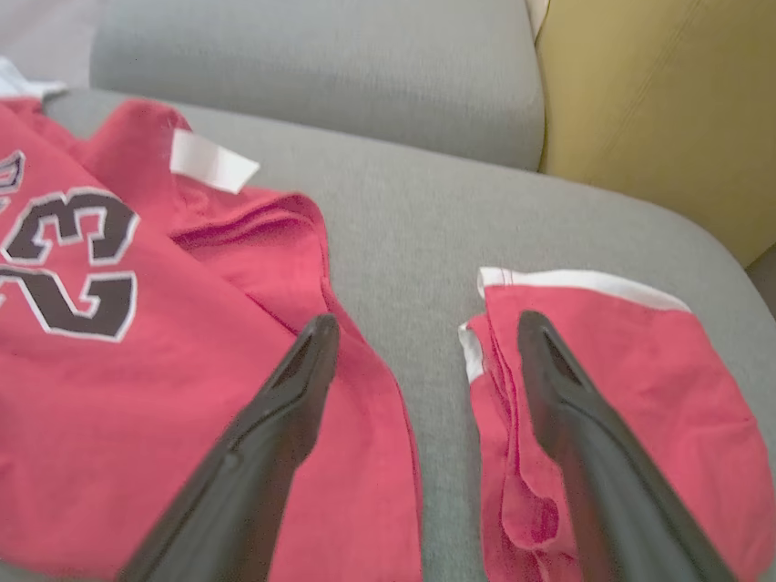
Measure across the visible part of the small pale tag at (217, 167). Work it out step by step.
True size ≈ 4.7 cm
Edge pixels: (172, 148), (247, 180)
Size in pixels = √((247 - 172)² + (180 - 148)²) = 82 px
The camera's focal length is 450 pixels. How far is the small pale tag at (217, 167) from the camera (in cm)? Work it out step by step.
Distance = focal length · true size / size in pixels = 450 · 4.7 / 82 = 25.8 cm
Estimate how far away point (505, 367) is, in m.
0.210
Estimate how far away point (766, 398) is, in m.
0.290
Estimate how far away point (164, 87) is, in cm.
49.7
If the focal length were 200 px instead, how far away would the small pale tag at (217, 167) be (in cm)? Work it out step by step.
Distance = focal length · true size / size in pixels = 200 · 4.7 / 82 = 11.5 cm
